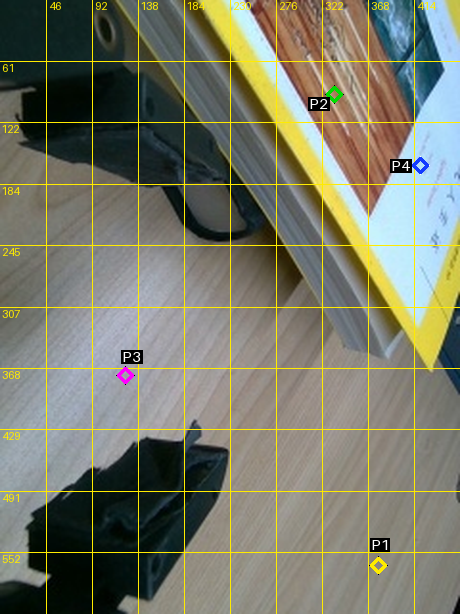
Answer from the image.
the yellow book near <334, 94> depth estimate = 11.4 centimetres
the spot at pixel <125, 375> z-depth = 15.8 centimetres
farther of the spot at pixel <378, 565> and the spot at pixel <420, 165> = The spot at pixel <378, 565>
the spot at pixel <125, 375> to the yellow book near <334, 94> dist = 11.8 centimetres
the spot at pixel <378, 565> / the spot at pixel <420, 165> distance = 27.4 centimetres
